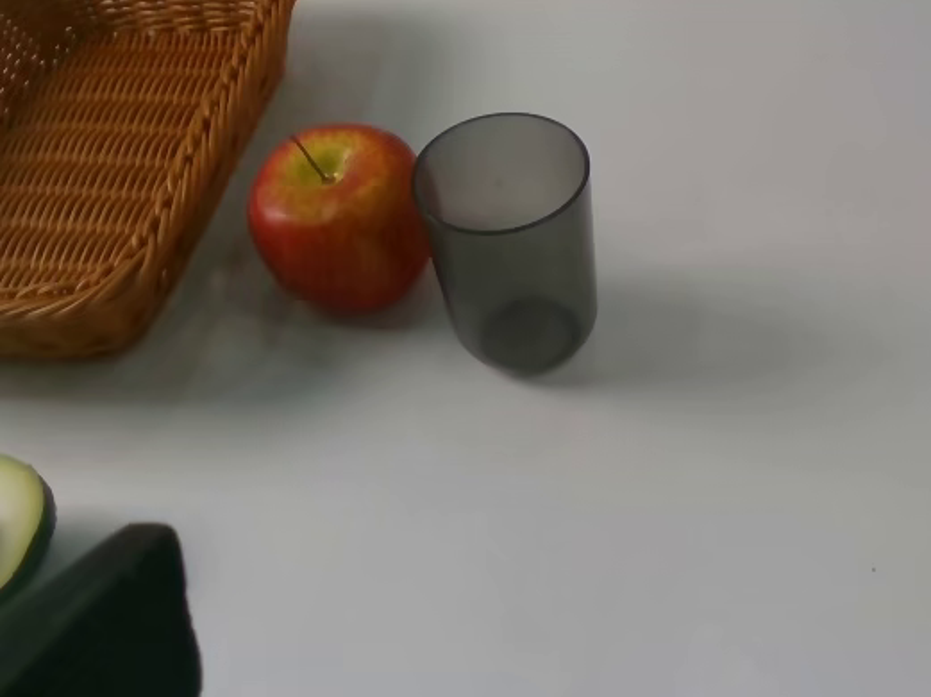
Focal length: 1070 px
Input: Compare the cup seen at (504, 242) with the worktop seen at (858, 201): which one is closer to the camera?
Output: cup
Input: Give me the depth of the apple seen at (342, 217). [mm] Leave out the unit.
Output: 441
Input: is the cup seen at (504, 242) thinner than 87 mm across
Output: Yes.
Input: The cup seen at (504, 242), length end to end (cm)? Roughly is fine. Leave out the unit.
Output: 11
